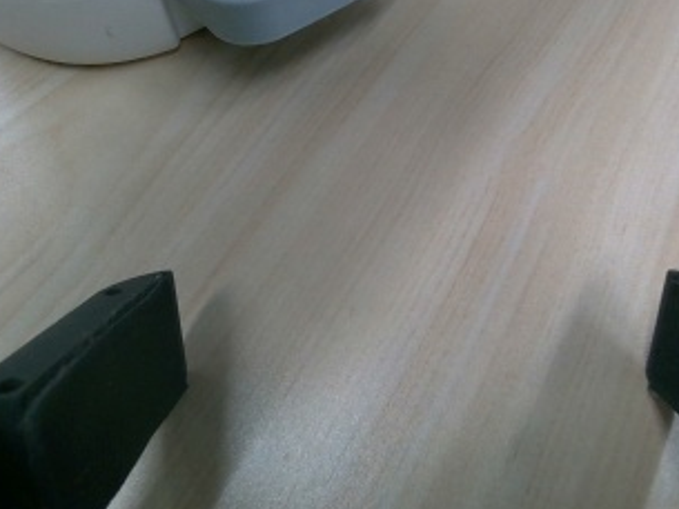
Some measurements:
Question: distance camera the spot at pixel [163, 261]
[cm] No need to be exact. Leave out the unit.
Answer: 11

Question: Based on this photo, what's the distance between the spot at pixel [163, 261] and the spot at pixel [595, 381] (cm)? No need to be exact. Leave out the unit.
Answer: 10

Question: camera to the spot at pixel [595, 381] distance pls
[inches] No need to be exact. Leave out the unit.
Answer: 4

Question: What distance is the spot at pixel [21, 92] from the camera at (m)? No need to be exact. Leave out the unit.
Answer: 0.14

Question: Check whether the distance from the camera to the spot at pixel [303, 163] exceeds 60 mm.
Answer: Yes.

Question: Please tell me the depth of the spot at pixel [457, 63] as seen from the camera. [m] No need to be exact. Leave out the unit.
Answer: 0.14

